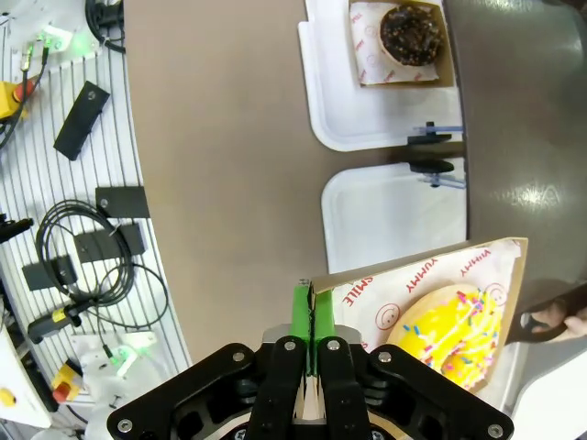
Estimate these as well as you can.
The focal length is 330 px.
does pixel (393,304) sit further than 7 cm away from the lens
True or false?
True.
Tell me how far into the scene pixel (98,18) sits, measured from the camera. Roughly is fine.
About 46 cm.
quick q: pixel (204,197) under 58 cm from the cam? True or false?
True.
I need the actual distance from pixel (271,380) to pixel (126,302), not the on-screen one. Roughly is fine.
About 65 cm.
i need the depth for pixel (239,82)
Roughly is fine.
About 41 cm.
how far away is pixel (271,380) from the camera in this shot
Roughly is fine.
About 9 cm.
